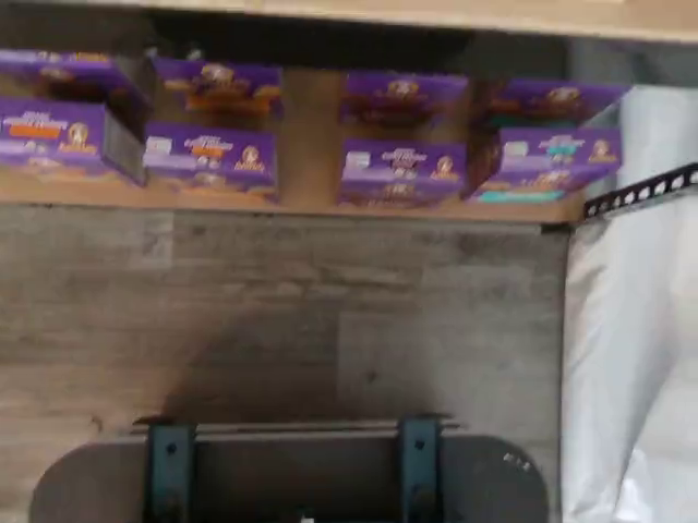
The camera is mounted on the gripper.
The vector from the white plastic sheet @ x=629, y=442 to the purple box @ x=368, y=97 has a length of 629 millimeters.
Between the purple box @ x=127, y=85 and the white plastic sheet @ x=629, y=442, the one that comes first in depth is the purple box.
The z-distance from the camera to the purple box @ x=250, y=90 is 812 millimeters.
